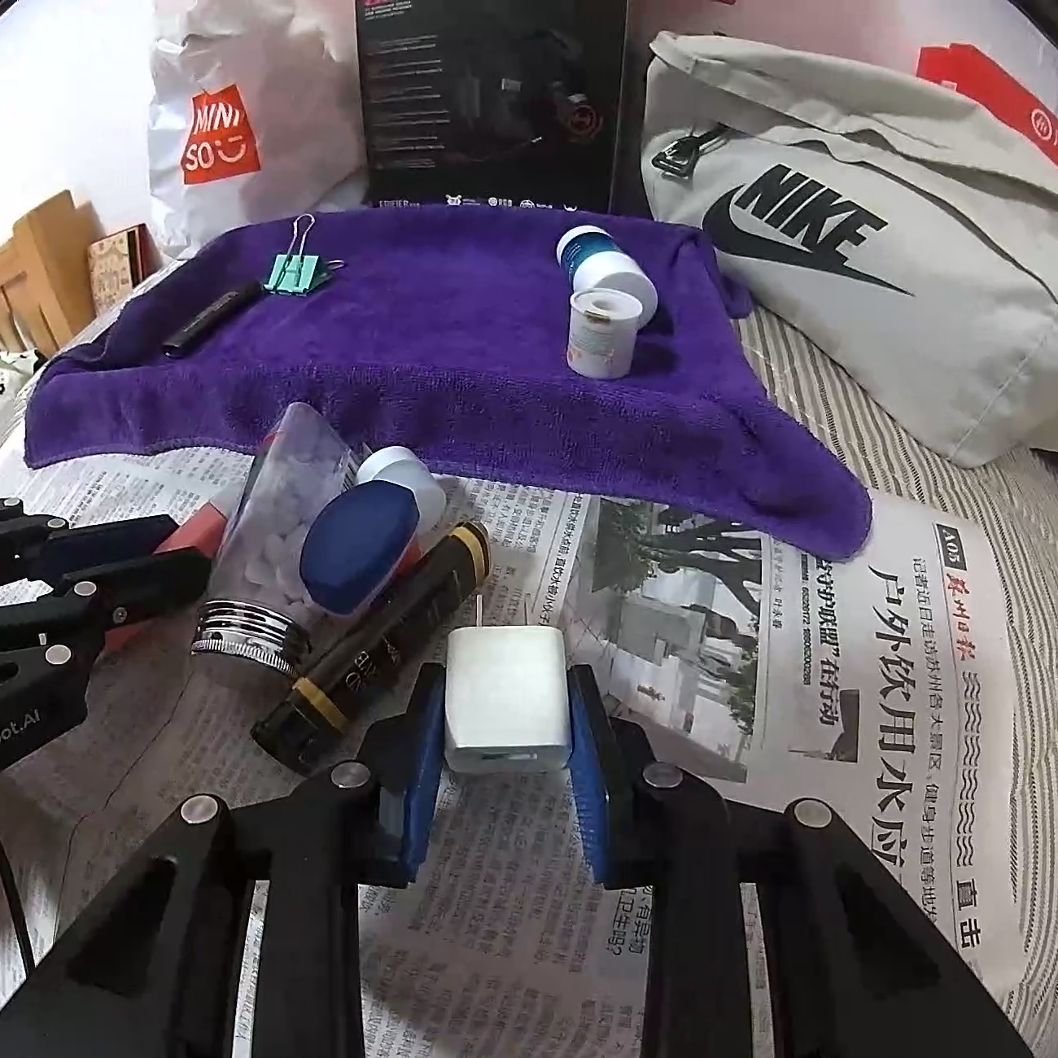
Question: Please work out how wide the white charger plug at (506, 701) is. Use centimetres. Tell me briefly.
Answer: Roughly 2.6cm.

Question: From the camera, how far is the white charger plug at (506, 701) in centimetres? Tell me briefly.
Answer: Looks like 10.2cm.

